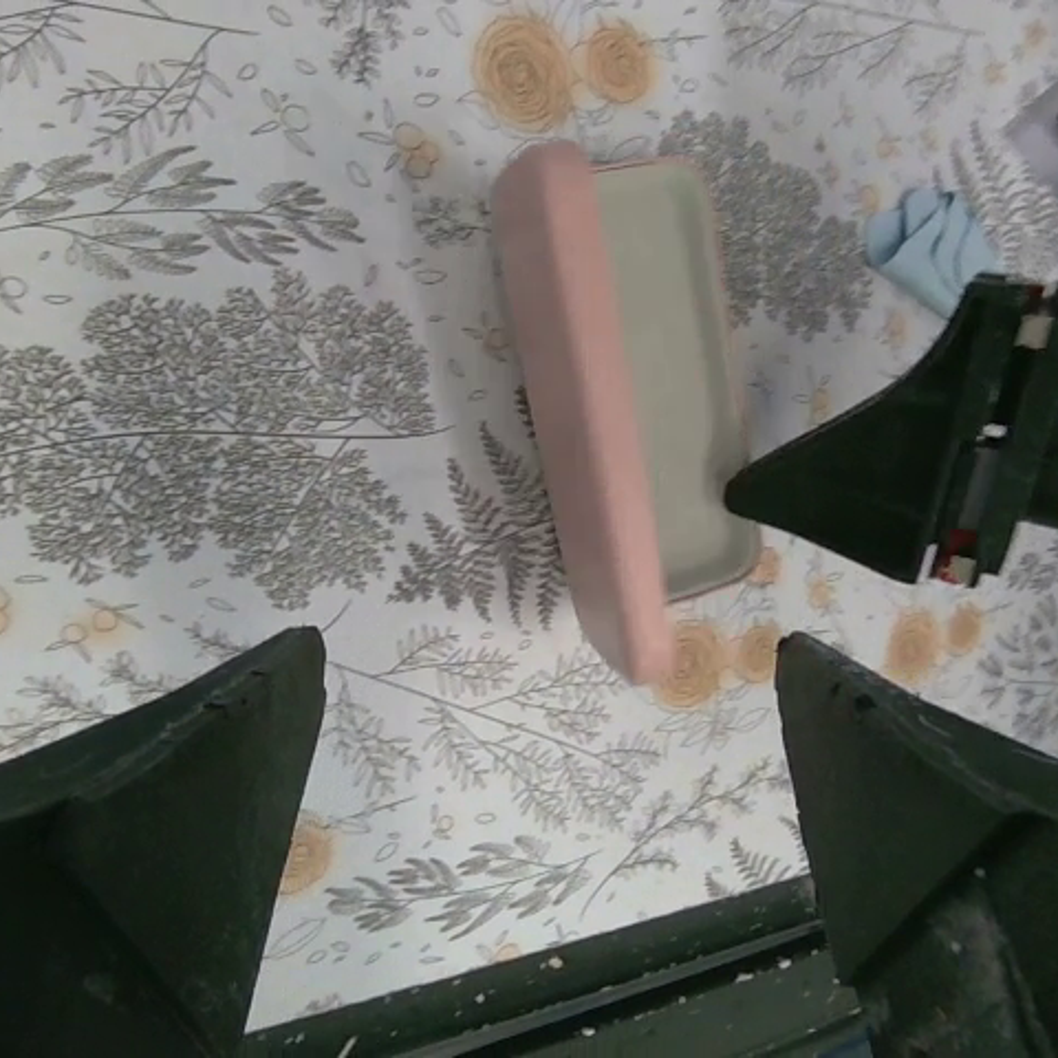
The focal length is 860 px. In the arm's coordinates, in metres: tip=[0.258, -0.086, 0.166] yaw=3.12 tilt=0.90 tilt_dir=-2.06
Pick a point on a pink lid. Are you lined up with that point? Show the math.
Pink lid: pixel (560, 292)
Where the gripper would land, going straight down: (317, 554)
Offset right in the image ≈ 0.056 m
Offset up in the image ≈ 0.081 m
Image right, in the arm's axes = (cos(yaw), sin(yaw)) = (cos(3.12), sin(3.12)) = (-1.000, 0.022)
Image up, in the arm's axes = (-sin(yaw), cos(yaw)) = (-0.022, -1.000)
Move = offset right * image right + offset up * image up = 0.056 * (-1.000, 0.022) + 0.081 * (-0.022, -1.000) = (-0.058, -0.080) m
Goal = tip + move = (0.258, -0.086) + (-0.058, -0.080) = (0.200, -0.166) m
Length of the move = sqrt((-0.058)^2 + (-0.080)^2) = 0.099 m
Lined up (within 0.02 m)? 0.099 >= 0.02, so no
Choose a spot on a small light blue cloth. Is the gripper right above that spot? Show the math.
Small light blue cloth: pixel (929, 243)
Where the gripper would land, going straight down: (317, 554)
Offset right in the image ≈ 0.283 m
Offset up in the image ≈ 0.136 m
Image right, in the arm's axes = (cos(yaw), sin(yaw)) = (cos(3.12), sin(3.12)) = (-1.000, 0.022)
Image up, in the arm's axes = (-sin(yaw), cos(yaw)) = (-0.022, -1.000)
Move = offset right * image right + offset up * image up = 0.283 * (-1.000, 0.022) + 0.136 * (-0.022, -1.000) = (-0.286, -0.130) m
Goal = tip + move = (0.258, -0.086) + (-0.286, -0.130) = (-0.028, -0.216) m
Length of the move = sqrt((-0.286)^2 + (-0.130)^2) = 0.314 m
Lined up (within 0.02 m)? 0.314 >= 0.02, so no
